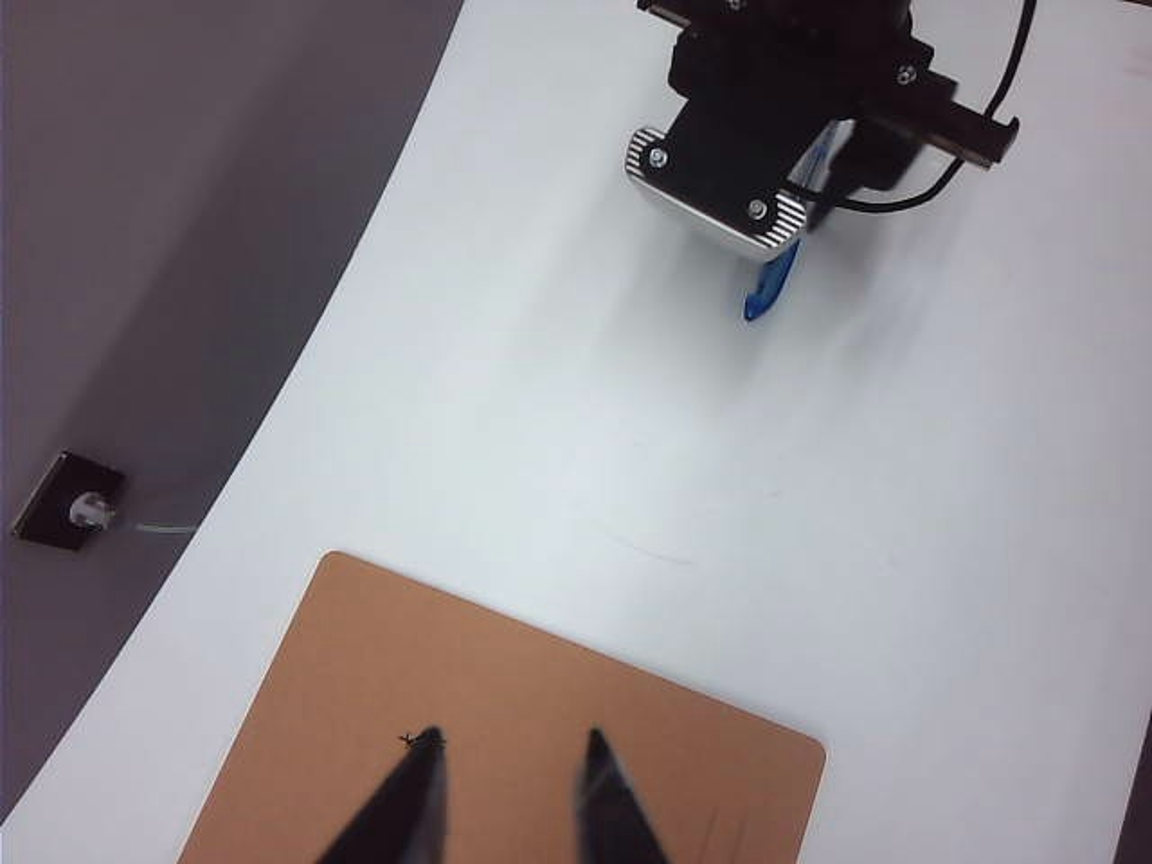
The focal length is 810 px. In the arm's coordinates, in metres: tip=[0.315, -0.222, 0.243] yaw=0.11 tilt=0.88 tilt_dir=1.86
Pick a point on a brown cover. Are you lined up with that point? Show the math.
Brown cover: pixel (386, 656)
Going straight down, the gripper lands at: (704, 750)
Gap right in the picture: about -0.148 m
Gap up in the picture: about 0.038 m
Picture right, in the arm's axes = (cos(yaw), sin(yaw)) = (cos(0.11), sin(0.11)) = (0.994, 0.110)
Picture up, in the arm's axes = (-sin(yaw), cos(yaw)) = (-0.110, 0.994)
Move = gap right * picture right + gap up * picture up = -0.148 * (0.994, 0.110) + 0.038 * (-0.110, 0.994) = (-0.151, 0.021) m
Goal = tip + move = (0.315, -0.222) + (-0.151, 0.021) = (0.164, -0.201) m
Distance to move = sqrt((-0.151)^2 + 0.021^2) = 0.152 m
Lined up (within 0.02 m)? 0.152 >= 0.02, so no
